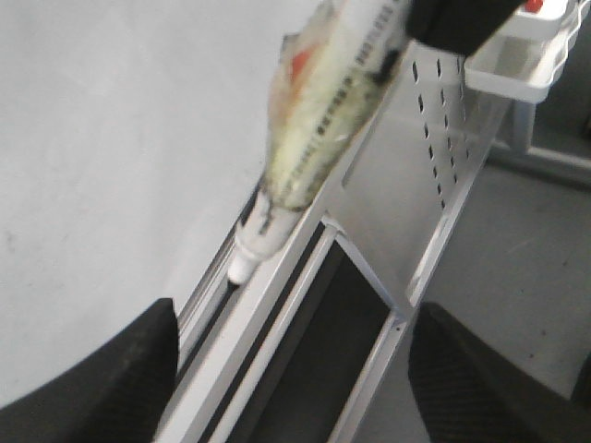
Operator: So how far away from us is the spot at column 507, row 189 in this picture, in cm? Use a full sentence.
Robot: In camera coordinates, the spot at column 507, row 189 has a depth of 103.1 cm.
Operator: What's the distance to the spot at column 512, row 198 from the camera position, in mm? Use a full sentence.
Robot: The distance from the camera to the spot at column 512, row 198 is 1019 mm.
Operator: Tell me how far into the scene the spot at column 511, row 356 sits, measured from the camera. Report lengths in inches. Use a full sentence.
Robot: Looking through the camera, the spot at column 511, row 356 is about 34.3 in away.
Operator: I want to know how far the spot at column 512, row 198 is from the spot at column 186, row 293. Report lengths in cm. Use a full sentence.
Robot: Between the spot at column 512, row 198 and the spot at column 186, row 293, the distance is 96.3 cm.
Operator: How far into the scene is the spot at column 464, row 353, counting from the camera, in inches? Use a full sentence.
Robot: The depth of the spot at column 464, row 353 is 3.4 in.
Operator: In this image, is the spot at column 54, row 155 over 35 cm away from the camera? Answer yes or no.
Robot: no
